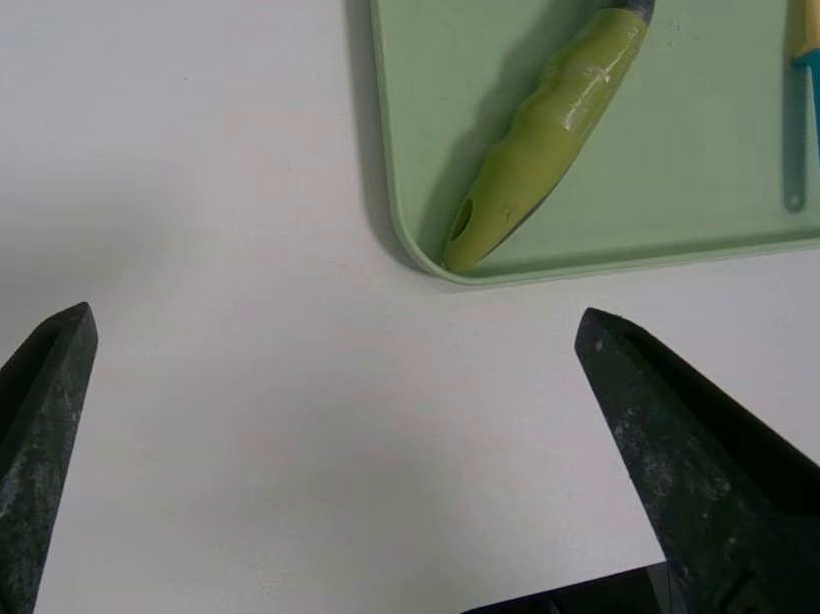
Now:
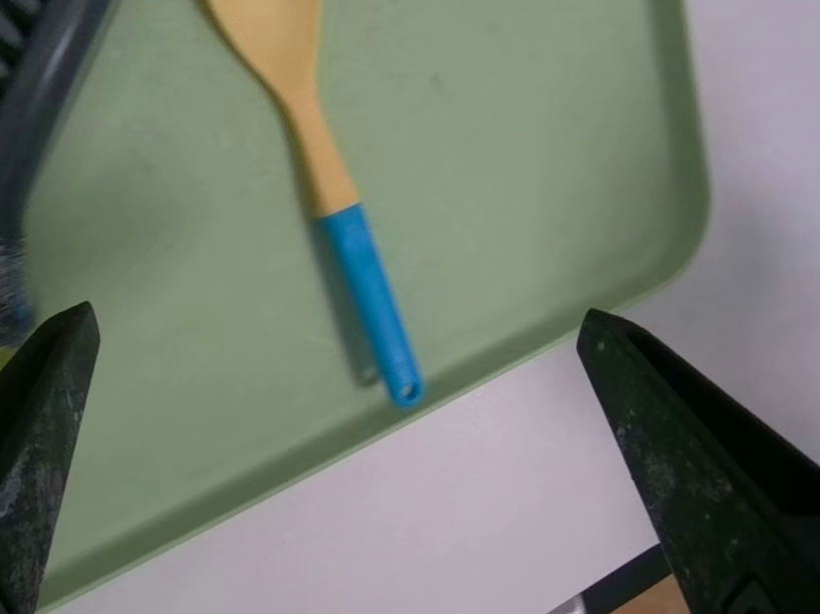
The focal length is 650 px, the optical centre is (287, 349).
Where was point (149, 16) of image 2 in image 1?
out of view
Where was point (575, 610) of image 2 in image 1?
hidden
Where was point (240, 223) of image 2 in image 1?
[741, 43]
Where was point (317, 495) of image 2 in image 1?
[728, 290]
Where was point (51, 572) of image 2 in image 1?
[543, 254]
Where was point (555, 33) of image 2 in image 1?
out of view
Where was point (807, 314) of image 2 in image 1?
out of view
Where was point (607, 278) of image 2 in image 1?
out of view
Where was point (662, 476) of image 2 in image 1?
on the gripper
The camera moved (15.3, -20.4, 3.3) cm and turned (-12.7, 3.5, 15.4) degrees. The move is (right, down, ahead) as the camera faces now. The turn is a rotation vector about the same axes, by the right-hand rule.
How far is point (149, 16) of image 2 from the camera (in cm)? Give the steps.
Same point in image 1: out of view, so can't triangulate
Depth by eye ~ 20.3 cm
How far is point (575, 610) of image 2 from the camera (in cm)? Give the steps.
Same point in image 1: hidden, so can't triangulate
Depth by eye ~ 44.2 cm
